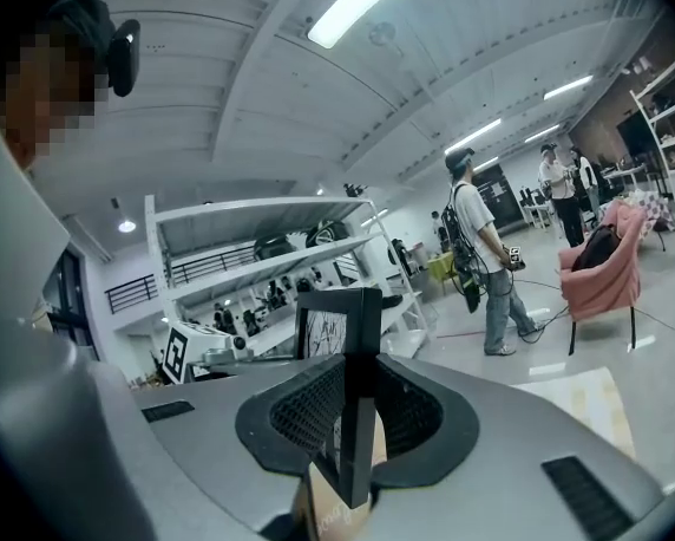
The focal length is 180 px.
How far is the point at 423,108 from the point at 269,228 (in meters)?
2.413

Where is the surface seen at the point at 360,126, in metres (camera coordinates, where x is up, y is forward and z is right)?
(1.994, 2.065, 0.271)

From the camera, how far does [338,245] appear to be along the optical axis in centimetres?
147.0

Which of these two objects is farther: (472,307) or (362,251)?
(362,251)

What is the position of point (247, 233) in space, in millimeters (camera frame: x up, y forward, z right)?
(329, 1520, -813)

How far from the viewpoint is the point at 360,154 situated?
2458 millimetres

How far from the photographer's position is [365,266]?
7.880 feet

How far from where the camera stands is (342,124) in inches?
76.63

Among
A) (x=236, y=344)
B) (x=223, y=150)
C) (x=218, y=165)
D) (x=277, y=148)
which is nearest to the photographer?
(x=236, y=344)

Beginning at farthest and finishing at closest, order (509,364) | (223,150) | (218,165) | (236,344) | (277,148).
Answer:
1. (277,148)
2. (218,165)
3. (223,150)
4. (509,364)
5. (236,344)

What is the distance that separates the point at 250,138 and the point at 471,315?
137.16 inches

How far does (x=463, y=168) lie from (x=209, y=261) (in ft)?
26.047

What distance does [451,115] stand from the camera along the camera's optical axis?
2.074 meters

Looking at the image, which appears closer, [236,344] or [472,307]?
[236,344]

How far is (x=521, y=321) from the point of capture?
108.4 centimetres

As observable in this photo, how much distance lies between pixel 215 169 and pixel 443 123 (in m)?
3.580

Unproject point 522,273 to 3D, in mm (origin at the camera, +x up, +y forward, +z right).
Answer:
(-57, 2062, 3045)

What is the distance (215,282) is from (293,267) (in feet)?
2.697

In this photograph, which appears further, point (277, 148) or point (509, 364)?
point (277, 148)

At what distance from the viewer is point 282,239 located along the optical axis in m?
1.476

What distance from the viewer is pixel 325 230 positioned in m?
1.530

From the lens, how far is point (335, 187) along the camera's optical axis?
2.565m

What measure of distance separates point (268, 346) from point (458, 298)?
3.045 m
